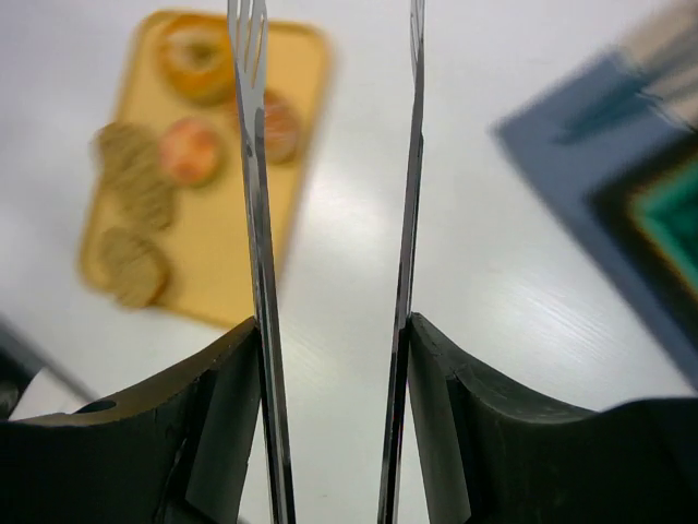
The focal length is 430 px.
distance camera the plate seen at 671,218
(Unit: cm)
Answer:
32.9
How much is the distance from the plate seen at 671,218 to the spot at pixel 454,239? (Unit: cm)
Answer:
16.5
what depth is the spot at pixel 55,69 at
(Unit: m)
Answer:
0.481
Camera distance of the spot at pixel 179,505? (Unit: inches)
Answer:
3.0
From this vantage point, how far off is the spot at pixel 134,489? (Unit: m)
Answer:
0.062
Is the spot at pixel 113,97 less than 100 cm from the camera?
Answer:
yes
